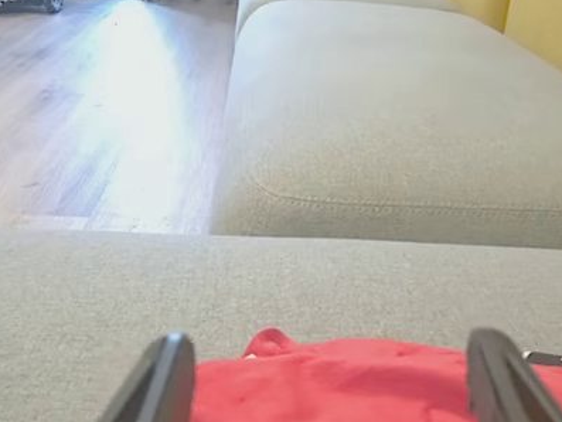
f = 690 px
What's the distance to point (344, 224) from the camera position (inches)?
25.8 inches

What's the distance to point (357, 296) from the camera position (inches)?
16.0 inches

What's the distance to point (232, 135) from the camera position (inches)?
33.1 inches

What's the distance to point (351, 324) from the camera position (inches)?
14.8 inches

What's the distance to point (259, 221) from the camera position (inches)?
26.4 inches

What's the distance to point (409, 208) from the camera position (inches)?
25.9 inches

